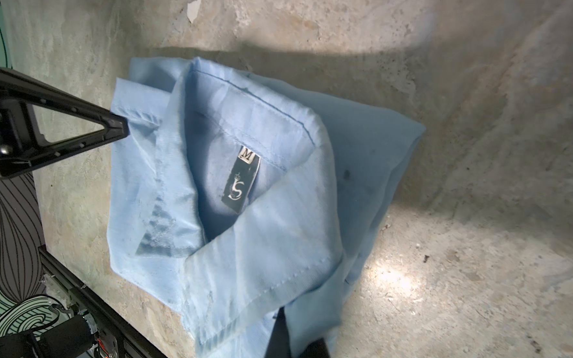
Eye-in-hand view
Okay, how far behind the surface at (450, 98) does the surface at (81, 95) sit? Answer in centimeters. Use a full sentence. The front-to-back separation from the surface at (450, 98) back to the surface at (81, 95) is 21.8 centimeters.
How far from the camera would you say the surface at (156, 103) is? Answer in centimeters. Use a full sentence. The camera sees the surface at (156, 103) at a depth of 18.2 centimeters.
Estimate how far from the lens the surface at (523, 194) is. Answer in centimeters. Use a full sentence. From where the picture was taken, the surface at (523, 194) is about 10.0 centimeters away.
